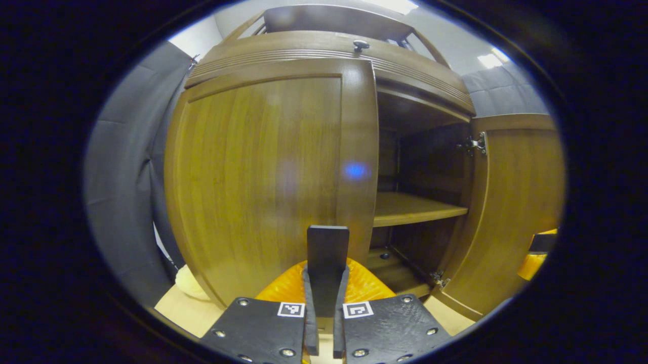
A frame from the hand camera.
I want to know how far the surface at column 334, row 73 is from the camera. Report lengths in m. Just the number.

0.139

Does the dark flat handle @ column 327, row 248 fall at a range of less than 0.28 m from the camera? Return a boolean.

True

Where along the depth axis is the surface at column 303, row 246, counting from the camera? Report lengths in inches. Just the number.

6.4

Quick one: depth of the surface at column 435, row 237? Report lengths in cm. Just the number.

36.5

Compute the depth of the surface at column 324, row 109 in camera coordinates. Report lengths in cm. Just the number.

14.6

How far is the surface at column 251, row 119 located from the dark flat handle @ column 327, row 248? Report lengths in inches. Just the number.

6.4

